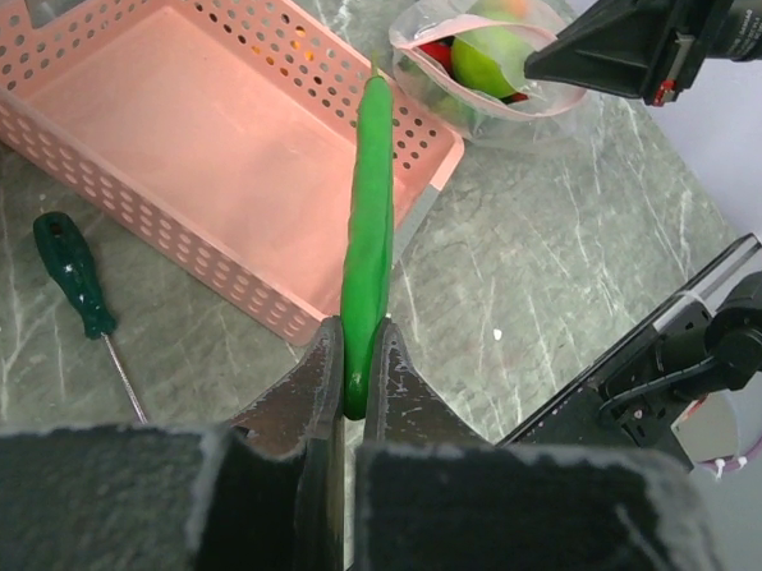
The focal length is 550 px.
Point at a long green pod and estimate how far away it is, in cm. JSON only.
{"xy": [367, 263], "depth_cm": 15.4}
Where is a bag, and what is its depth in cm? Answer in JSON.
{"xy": [450, 14], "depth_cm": 35.0}
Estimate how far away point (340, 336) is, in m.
0.126
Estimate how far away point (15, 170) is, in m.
0.377
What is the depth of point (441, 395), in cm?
44.5
